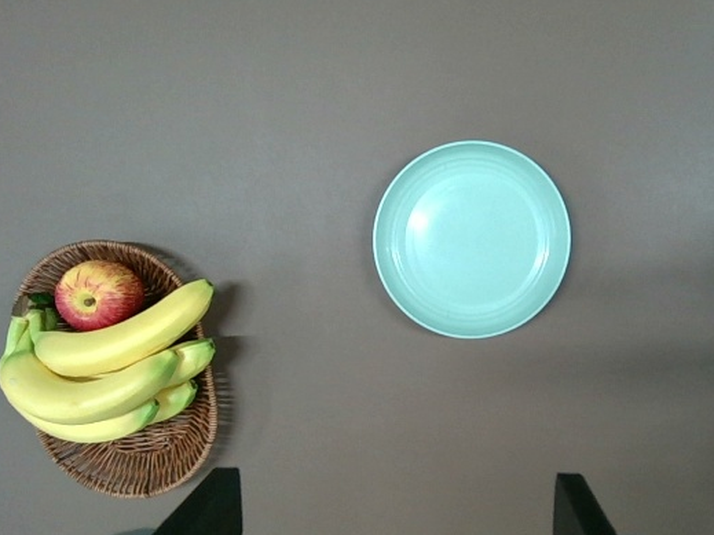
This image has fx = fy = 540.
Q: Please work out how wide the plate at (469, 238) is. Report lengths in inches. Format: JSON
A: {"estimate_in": 7.9}
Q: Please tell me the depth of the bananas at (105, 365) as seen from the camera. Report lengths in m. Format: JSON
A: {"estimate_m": 0.500}
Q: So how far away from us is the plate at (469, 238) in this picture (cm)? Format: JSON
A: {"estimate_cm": 55.5}
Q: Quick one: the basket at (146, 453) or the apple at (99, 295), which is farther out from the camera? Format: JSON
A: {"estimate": "basket"}
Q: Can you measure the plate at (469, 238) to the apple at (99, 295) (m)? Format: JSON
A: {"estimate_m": 0.367}
